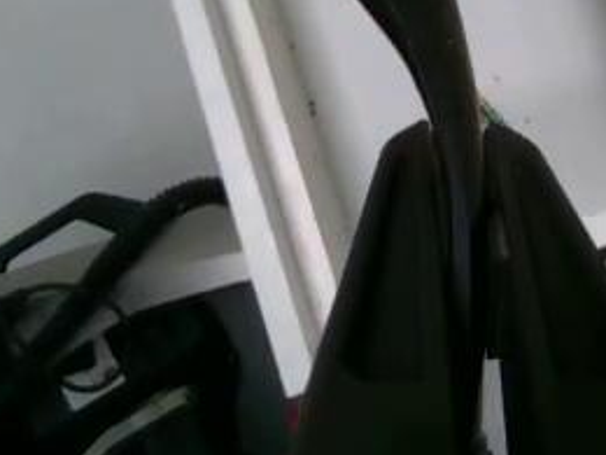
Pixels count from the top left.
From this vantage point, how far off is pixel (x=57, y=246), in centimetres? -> That's 80.0 centimetres.
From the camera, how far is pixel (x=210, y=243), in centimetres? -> It's about 74.2 centimetres away.
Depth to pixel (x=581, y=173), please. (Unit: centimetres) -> I'd estimate 52.8 centimetres.
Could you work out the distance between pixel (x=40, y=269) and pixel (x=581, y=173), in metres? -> Looks like 0.510 metres.
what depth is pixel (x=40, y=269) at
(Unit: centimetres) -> About 76.5 centimetres.
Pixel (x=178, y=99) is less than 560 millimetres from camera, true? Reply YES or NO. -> NO.
